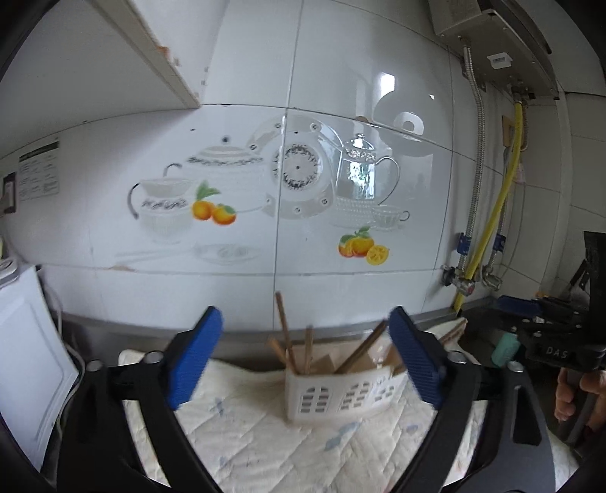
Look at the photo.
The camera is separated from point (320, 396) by 27.6 cm.
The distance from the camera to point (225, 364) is 34.2 cm.
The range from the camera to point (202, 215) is 30.6 cm.
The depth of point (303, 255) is 36.0 cm.
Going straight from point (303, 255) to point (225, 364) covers 22.9 cm.
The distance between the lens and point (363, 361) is 32.8 cm.
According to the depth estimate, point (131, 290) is 30.7 cm from the camera.
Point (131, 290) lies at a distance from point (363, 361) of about 39.9 cm.
